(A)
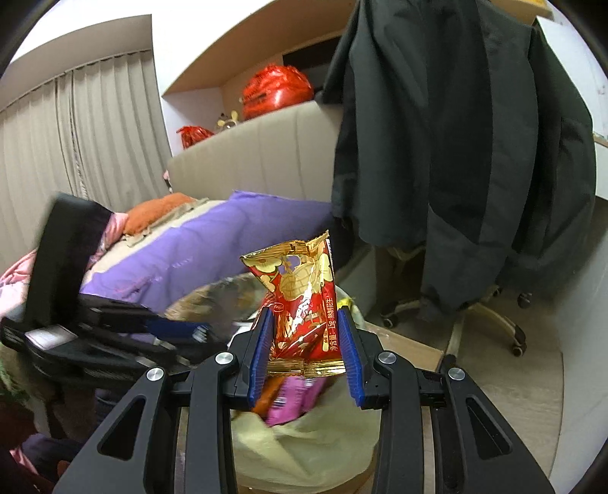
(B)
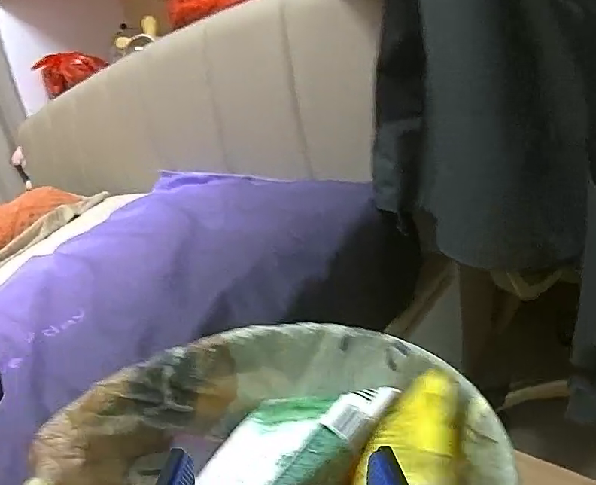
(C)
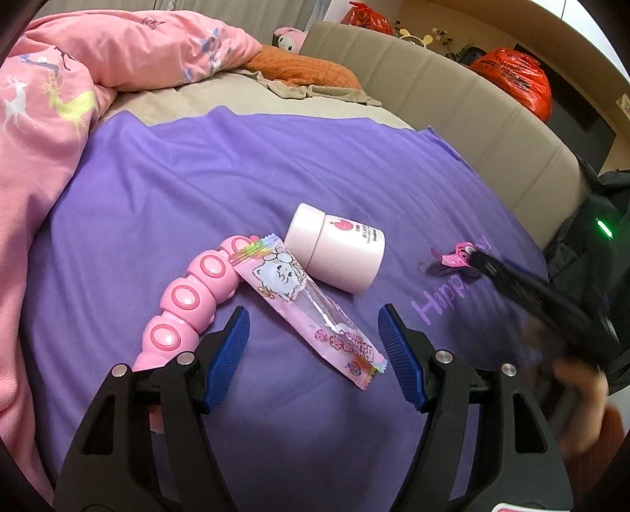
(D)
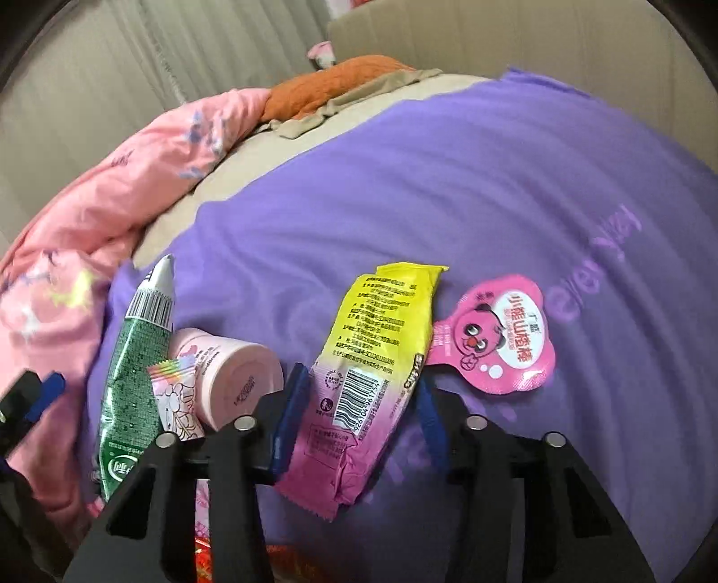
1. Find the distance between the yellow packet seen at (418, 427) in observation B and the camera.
approximately 155 millimeters
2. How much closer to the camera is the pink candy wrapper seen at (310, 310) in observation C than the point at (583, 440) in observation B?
530 millimeters
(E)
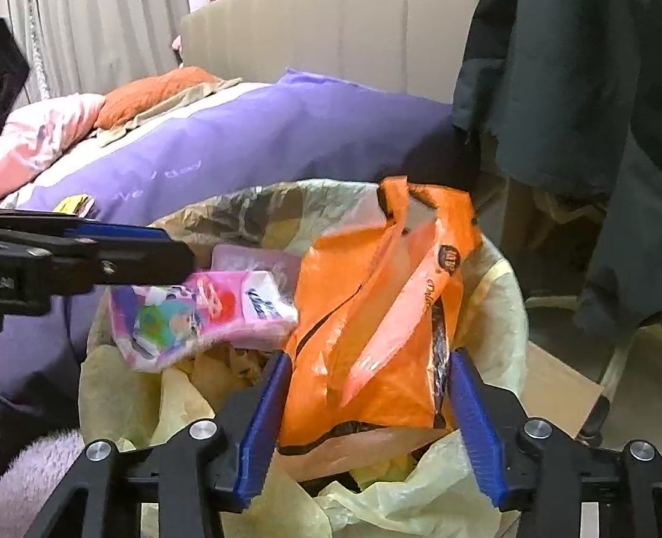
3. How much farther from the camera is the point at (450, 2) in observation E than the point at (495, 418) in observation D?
407 millimeters
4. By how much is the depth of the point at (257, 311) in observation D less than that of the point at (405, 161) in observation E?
277 millimeters
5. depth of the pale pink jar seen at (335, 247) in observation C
approximately 158 millimeters
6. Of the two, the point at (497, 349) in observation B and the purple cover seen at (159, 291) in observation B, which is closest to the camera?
the purple cover seen at (159, 291) in observation B
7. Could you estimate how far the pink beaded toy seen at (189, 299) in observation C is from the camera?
approximately 115 millimeters
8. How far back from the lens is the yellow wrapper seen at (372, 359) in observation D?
approximately 110 millimeters
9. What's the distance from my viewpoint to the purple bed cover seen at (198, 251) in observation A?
approximately 567 millimeters
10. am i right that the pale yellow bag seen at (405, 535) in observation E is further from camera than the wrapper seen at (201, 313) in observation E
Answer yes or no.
no
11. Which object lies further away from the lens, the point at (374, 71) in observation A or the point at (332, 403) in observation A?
the point at (374, 71) in observation A
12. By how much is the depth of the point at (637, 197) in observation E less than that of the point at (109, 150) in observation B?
876 millimeters
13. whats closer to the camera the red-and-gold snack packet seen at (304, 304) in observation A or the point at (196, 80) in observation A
the red-and-gold snack packet seen at (304, 304) in observation A
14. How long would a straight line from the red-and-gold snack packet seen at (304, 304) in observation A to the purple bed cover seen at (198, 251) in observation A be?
approximately 520 millimeters
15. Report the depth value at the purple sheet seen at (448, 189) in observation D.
approximately 199 millimeters
